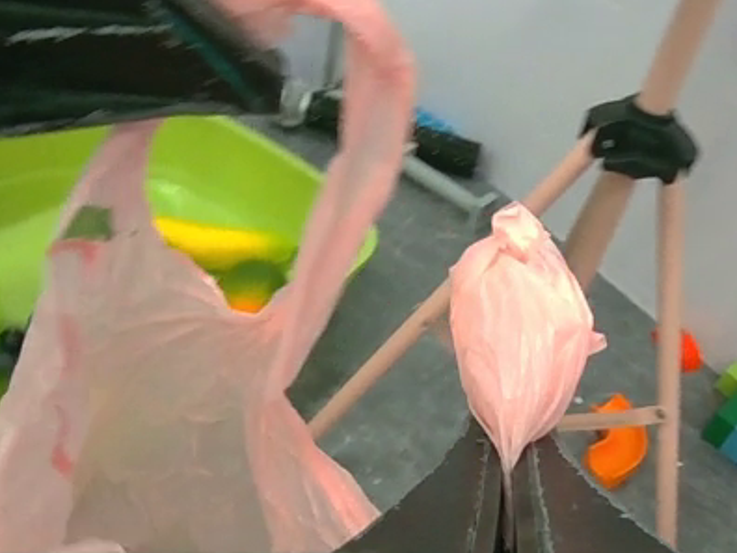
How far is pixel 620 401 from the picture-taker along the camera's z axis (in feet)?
2.083

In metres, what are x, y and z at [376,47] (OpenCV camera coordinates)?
(0.003, -0.059, 0.213)

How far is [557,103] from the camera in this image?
2.544 feet

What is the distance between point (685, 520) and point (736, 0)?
1.339 feet

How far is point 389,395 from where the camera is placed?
2.049 ft

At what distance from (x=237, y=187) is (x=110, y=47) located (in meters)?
0.538

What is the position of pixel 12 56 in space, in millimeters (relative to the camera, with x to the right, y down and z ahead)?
(-78, -49, 199)

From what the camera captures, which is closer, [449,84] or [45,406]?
[45,406]

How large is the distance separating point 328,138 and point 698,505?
0.522 metres

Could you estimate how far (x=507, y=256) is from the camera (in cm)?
12.5

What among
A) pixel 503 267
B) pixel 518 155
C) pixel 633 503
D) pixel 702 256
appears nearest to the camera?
pixel 503 267

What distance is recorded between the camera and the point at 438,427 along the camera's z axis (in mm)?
608

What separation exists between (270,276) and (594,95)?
34.6cm

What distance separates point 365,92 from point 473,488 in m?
0.150

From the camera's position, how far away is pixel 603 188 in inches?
16.97

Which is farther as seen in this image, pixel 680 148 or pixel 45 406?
pixel 680 148

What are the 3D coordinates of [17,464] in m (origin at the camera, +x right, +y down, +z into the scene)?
(-0.083, 0.046, 0.209)

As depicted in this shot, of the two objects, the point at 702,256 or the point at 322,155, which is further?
the point at 322,155

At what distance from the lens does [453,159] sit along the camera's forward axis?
2.785ft

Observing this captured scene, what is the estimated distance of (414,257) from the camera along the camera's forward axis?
75.3 centimetres

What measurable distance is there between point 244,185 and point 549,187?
0.365 metres

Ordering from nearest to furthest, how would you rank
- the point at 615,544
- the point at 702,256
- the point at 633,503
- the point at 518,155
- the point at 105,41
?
the point at 615,544, the point at 105,41, the point at 633,503, the point at 702,256, the point at 518,155

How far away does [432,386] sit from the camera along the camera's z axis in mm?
640
